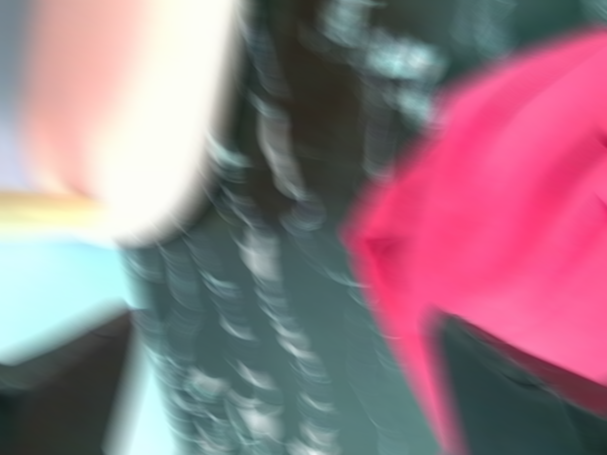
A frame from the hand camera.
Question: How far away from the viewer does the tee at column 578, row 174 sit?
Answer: 25 cm

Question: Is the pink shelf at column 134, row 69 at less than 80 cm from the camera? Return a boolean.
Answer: true

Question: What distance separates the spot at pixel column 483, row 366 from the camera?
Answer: 11 cm

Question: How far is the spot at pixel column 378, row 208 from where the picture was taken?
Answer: 29 cm

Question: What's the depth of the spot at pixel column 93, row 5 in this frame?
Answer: 36 cm

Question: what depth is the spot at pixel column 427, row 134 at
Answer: 28 cm

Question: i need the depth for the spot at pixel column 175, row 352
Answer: 36 cm

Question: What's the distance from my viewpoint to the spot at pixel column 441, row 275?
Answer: 28 cm

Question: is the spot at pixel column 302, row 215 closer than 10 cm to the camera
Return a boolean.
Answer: false

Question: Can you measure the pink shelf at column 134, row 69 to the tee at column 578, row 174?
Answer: 27 cm

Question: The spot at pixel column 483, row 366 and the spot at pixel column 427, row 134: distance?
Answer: 19 cm

